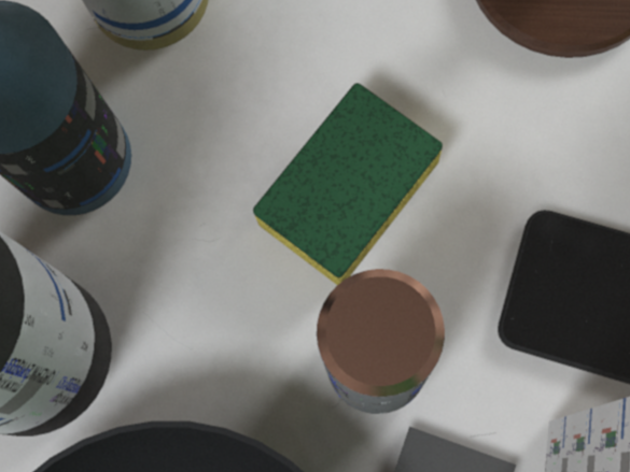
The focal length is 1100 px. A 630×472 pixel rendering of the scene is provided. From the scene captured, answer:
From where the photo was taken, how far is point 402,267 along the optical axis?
1.949 feet

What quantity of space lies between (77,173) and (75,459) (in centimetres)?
13.8

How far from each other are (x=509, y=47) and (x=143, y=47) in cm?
20.7

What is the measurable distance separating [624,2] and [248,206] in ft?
0.78

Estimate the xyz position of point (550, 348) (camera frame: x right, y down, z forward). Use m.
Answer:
(0.122, 0.059, 0.573)

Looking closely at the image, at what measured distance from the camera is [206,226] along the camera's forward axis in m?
0.60

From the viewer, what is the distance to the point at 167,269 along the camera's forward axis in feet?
1.97

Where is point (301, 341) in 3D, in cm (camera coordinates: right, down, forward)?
(-0.7, 5.6, 58.8)

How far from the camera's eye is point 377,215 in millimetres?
568

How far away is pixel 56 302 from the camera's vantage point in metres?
0.49

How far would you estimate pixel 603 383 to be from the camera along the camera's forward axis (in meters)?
0.58

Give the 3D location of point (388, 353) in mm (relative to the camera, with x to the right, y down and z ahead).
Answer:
(30, 48, 451)

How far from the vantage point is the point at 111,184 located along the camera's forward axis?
59.3 cm

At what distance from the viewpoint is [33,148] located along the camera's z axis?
49.5 centimetres

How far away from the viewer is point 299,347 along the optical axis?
0.59 metres
